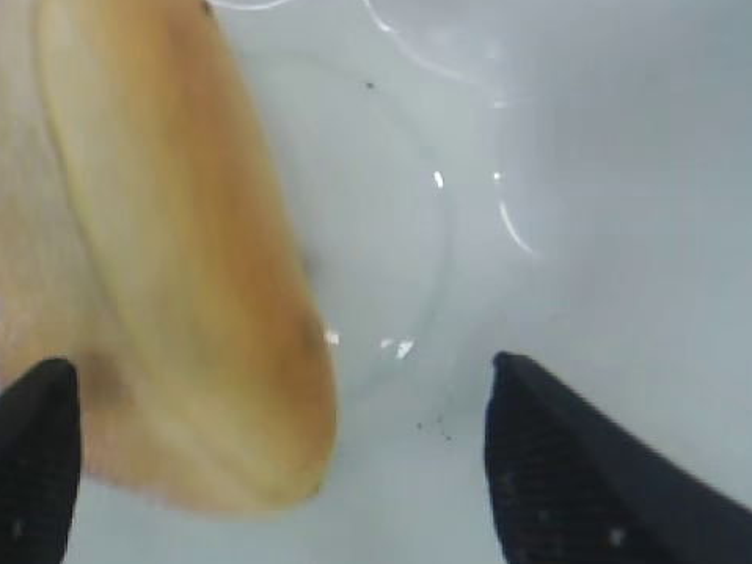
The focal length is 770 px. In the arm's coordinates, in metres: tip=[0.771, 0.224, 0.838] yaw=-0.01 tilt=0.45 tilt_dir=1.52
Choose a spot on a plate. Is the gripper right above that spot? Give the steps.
Plate: pixel (551, 93)
Where the gripper would land: (274, 359)
Gap right in the image ≈ 0.064 m
Gap up in the image ≈ 0.064 m
Image right, in the arm's axes = (cos(yaw), sin(yaw)) = (cos(-0.01), sin(-0.01)) = (1.000, -0.010)
Image up, in the arm's axes = (-sin(yaw), cos(yaw)) = (0.010, 1.000)
Move = gap right · image right + gap up · image up = 0.064 · (1.000, -0.010) + 0.064 · (0.010, 1.000) = (0.065, 0.063) m
New position = tip + move = (0.771, 0.224) + (0.065, 0.063) = (0.836, 0.287) m
Length of the move = √(0.065² + 0.063²) = 0.091 m
Lined up (within 0.02 m)? 0.091 ≥ 0.02, so no
